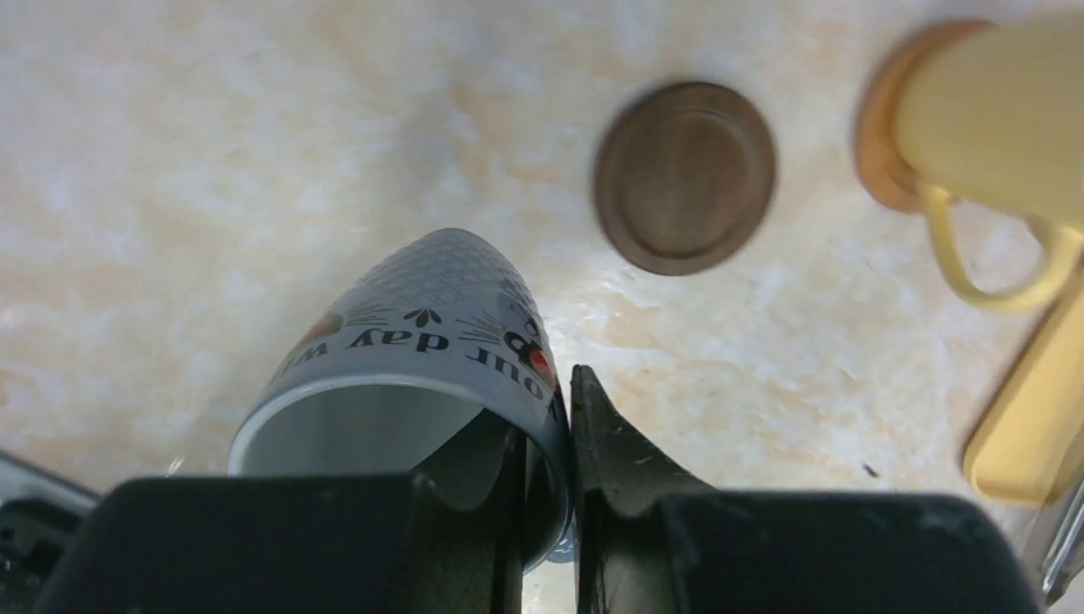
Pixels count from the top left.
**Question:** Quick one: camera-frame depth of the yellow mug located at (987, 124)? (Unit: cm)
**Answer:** That's 20.6 cm.

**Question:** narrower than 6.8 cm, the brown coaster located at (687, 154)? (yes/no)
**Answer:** No

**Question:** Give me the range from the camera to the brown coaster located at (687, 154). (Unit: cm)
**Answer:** About 25.3 cm from the camera.

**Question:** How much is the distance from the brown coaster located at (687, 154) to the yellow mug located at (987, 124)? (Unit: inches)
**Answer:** It comes to 4.4 in.

